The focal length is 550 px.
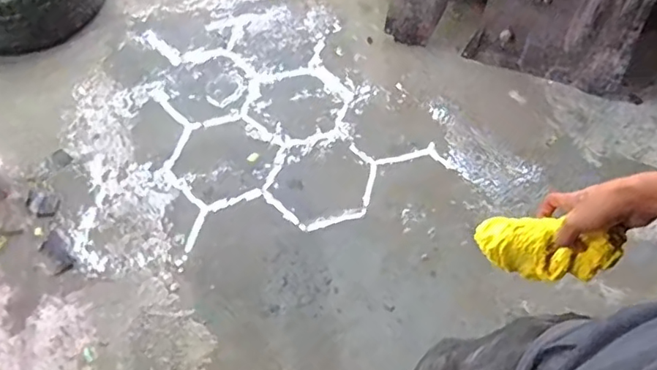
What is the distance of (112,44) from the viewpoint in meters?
1.986

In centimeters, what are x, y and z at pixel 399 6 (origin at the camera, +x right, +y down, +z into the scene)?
(24.9, -63.2, 194.9)

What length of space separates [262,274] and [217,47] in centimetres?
89.9

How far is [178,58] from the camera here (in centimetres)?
196.6

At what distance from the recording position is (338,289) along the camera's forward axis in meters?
1.525

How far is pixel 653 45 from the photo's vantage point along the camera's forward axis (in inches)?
73.23

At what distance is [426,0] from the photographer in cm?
190.1

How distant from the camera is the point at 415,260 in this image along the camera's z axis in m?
1.559

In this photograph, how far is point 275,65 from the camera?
1.945 meters

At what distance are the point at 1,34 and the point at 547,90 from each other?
6.074ft

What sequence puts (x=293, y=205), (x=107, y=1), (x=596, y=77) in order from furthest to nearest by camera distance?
(x=107, y=1) → (x=596, y=77) → (x=293, y=205)

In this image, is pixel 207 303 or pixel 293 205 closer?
pixel 207 303

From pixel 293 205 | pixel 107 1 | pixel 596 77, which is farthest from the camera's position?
pixel 107 1

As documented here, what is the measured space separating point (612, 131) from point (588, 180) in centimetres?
18.8

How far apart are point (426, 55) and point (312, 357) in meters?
1.129

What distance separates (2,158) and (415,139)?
4.292 ft

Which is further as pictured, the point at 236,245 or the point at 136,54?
the point at 136,54

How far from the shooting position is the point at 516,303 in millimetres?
1476

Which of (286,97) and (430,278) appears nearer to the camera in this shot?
(430,278)

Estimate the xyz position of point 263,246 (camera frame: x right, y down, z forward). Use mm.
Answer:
(-186, 175, 1585)

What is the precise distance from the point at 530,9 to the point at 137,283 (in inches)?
57.55

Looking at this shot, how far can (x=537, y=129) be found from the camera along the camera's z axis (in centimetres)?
179.5

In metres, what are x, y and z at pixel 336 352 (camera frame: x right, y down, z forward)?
(0.022, 0.434, 1.433)
